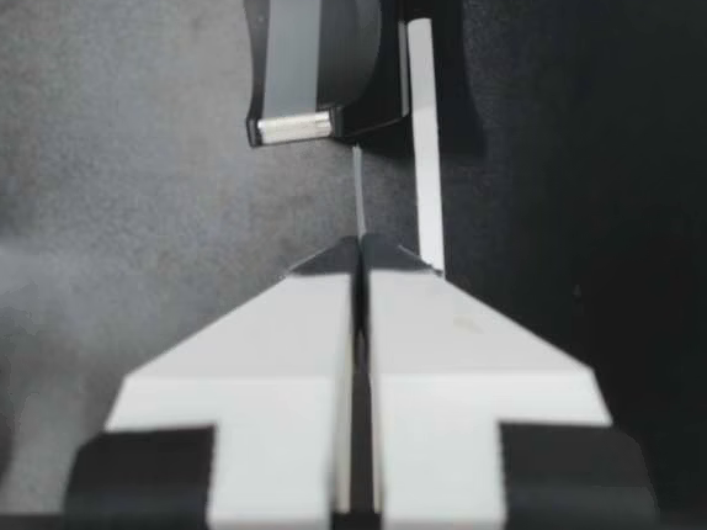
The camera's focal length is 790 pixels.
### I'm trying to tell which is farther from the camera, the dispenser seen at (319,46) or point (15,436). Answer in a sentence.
Between the dispenser seen at (319,46) and point (15,436), the one lying at greater depth is point (15,436).

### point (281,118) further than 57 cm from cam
no

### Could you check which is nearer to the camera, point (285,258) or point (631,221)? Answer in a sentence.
Out of point (285,258) and point (631,221), closest to the camera is point (631,221).

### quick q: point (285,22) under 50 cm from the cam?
yes

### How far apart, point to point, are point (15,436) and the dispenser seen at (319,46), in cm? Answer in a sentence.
Between point (15,436) and the dispenser seen at (319,46), the distance is 25.8 cm.

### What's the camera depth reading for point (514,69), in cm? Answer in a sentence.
The scene depth at point (514,69) is 29.3 cm.

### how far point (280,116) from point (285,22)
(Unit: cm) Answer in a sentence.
The estimated distance from point (285,22) to point (280,116) is 3.2 cm.

